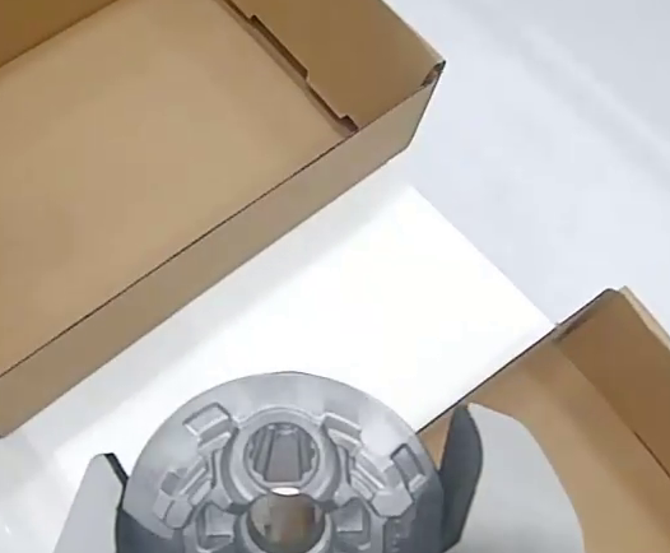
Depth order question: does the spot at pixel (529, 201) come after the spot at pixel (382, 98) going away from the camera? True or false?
true

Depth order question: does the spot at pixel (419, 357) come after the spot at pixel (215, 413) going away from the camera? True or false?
true

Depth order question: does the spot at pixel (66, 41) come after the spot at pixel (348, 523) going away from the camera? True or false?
true

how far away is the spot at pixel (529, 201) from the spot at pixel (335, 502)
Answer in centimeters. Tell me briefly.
Roughly 116.5 cm in a straight line.

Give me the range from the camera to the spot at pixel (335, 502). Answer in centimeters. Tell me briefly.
It's 10.2 cm away.

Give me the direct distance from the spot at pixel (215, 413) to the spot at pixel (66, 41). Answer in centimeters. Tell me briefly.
That's roughly 40.9 cm.

